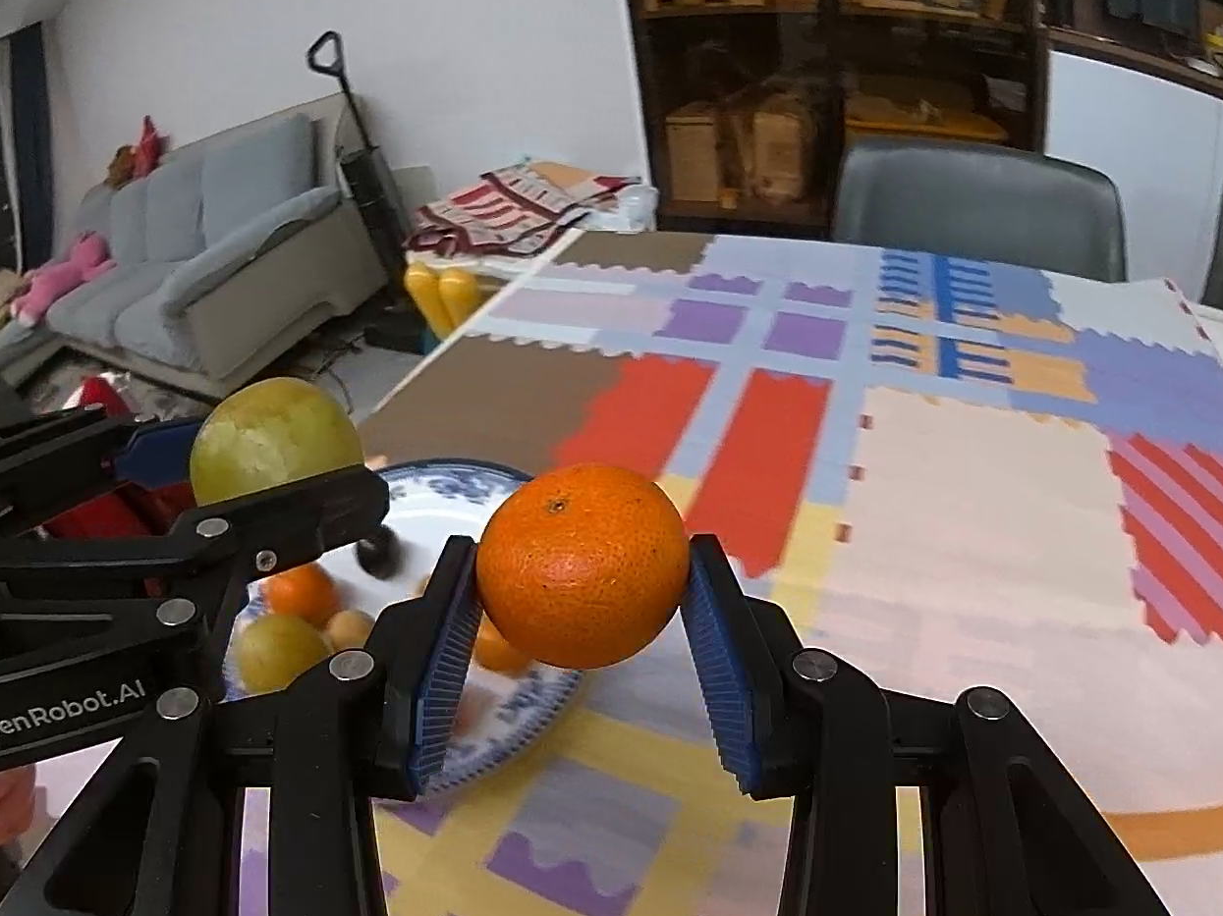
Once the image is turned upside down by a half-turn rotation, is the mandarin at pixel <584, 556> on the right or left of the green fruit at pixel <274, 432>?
left
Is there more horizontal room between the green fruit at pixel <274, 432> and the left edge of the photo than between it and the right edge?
no
